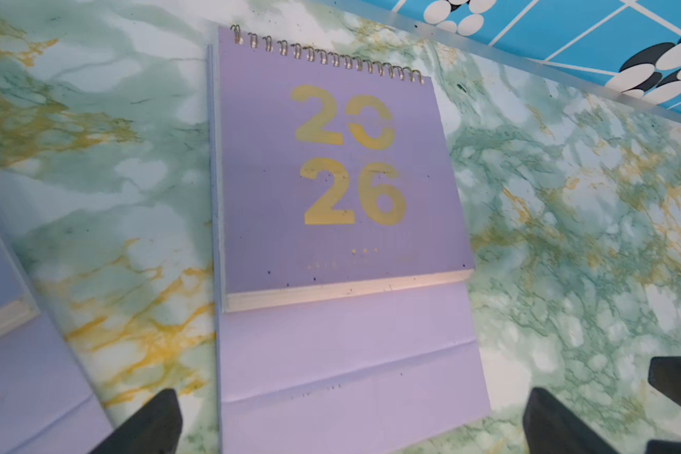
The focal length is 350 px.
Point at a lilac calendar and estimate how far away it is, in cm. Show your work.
Pixel: (341, 206)
Edge pixels: (319, 52), (350, 295)
Size in the image = √((350 - 319)² + (295 - 52)²) = 245 px
True size ≈ 14.0 cm
Distance from the camera = focal length × true size / size in the image = 350 × 14.0 / 245 = 20.0 cm
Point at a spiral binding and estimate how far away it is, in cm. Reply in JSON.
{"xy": [309, 54], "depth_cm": 21.7}
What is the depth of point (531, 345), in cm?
24.8
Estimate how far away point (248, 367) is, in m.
0.161
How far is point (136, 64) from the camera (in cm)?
18.1
